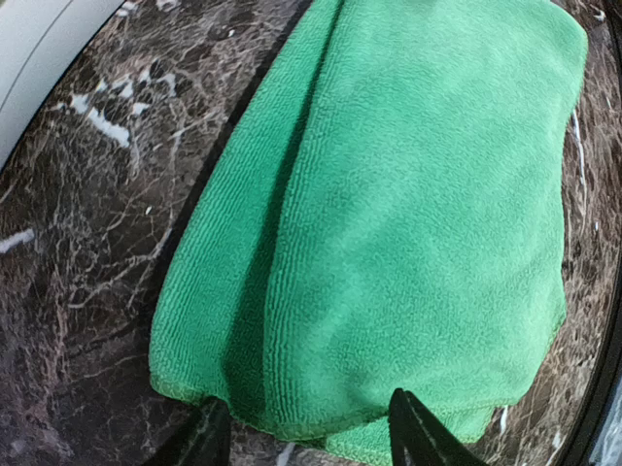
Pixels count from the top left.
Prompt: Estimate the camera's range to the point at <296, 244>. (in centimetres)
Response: roughly 10.3 centimetres

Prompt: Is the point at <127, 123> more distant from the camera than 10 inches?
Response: no

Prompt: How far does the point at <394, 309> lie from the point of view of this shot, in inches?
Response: roughly 4.2 inches

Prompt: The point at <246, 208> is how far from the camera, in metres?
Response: roughly 0.110 metres

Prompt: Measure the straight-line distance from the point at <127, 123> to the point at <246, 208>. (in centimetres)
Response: roughly 6.3 centimetres

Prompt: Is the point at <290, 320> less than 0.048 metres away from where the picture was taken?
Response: no

